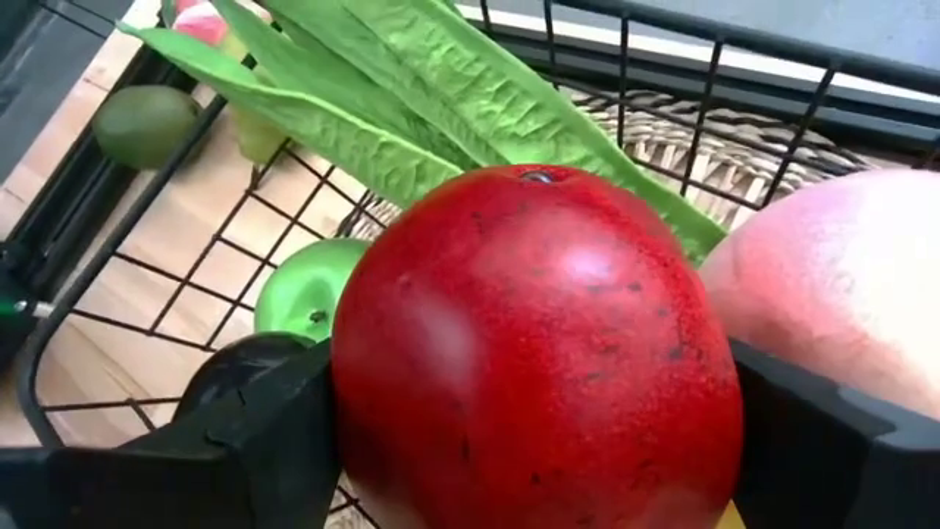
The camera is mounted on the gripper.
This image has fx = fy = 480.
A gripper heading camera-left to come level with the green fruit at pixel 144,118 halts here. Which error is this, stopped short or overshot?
stopped short

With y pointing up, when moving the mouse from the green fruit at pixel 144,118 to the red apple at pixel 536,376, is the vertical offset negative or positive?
negative

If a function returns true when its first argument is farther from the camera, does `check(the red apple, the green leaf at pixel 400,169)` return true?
no

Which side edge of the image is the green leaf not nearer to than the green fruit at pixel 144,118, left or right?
left

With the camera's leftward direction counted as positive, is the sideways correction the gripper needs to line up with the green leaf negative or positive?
positive

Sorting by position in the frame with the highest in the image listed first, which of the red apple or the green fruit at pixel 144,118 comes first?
the green fruit

